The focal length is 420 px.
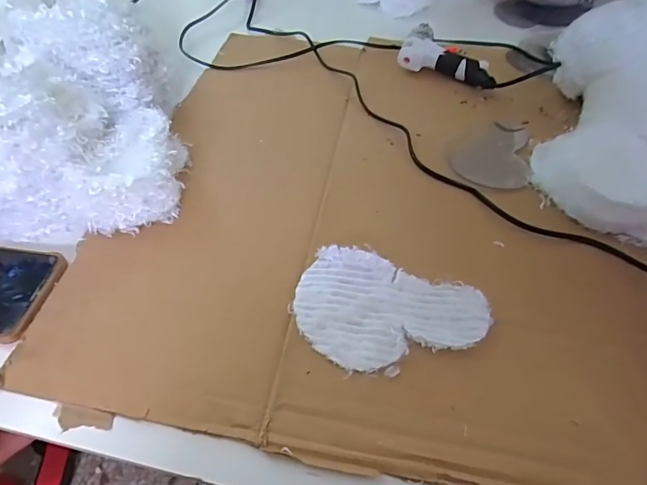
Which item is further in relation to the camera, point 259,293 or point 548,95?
point 548,95

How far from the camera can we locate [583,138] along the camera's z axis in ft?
1.405

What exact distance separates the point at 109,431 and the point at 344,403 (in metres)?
0.154

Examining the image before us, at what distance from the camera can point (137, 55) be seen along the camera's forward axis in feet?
1.435

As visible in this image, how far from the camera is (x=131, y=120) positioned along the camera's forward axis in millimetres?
413

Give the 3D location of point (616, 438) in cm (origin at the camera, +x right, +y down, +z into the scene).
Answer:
(18.8, 12.6, 26.8)

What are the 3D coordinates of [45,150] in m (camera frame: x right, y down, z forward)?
(-0.229, -0.076, 0.345)

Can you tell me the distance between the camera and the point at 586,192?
364 mm

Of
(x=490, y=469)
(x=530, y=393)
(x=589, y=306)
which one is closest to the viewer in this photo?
(x=490, y=469)

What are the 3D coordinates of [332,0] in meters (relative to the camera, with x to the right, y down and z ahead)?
(0.015, -0.417, 0.720)

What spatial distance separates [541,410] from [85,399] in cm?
30.3

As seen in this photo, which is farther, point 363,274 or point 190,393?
point 363,274

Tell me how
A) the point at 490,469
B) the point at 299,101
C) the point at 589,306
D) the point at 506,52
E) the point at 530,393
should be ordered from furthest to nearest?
the point at 506,52 → the point at 299,101 → the point at 589,306 → the point at 530,393 → the point at 490,469

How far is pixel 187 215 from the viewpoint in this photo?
0.384 metres

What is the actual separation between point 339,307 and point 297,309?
32 mm

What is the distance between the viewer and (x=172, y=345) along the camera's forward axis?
30.4 cm

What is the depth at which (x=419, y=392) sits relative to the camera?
283mm

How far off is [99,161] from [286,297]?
0.216 m

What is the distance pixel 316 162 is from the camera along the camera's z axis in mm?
437

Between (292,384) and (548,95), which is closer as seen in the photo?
(292,384)

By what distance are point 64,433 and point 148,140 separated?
0.252 m

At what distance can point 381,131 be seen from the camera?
464 mm

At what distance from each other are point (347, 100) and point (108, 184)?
0.947ft
